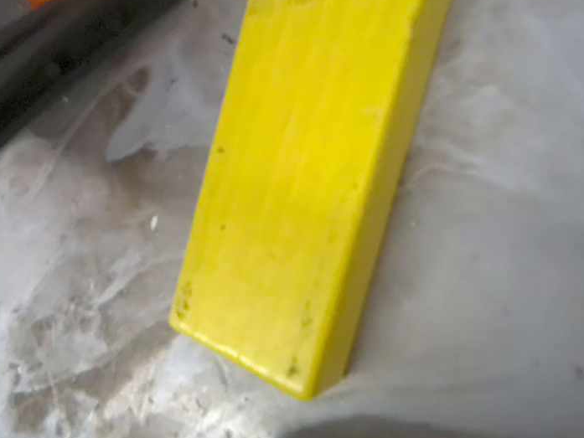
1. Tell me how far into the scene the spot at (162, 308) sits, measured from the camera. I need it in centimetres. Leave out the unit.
11.6
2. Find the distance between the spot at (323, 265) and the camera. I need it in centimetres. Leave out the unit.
8.5
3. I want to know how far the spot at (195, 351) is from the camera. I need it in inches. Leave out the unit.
4.4
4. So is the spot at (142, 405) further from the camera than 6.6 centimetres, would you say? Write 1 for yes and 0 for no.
1
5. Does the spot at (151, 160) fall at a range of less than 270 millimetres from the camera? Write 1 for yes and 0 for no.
1
